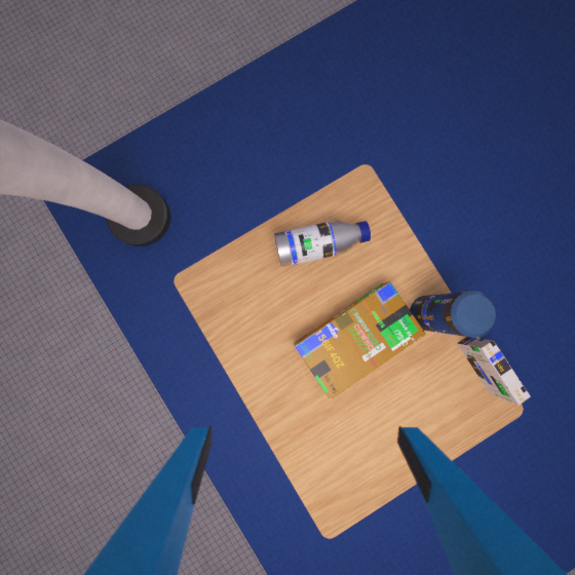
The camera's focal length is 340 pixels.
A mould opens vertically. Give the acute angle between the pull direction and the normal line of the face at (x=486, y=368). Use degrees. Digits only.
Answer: 90
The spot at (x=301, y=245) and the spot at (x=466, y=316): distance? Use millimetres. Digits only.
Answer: 222
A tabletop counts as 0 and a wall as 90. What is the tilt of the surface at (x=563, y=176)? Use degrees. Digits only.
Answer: 0
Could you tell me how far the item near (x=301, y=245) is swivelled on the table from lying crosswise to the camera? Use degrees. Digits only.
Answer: 13
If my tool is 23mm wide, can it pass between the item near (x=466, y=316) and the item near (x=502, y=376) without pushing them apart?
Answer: yes
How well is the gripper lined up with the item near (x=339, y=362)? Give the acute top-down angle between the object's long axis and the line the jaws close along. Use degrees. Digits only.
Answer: 34
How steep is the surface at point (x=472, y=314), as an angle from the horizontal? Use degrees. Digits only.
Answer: 0
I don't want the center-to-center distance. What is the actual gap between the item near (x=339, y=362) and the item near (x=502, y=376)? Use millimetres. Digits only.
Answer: 65
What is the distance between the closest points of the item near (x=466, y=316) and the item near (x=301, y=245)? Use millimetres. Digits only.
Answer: 113
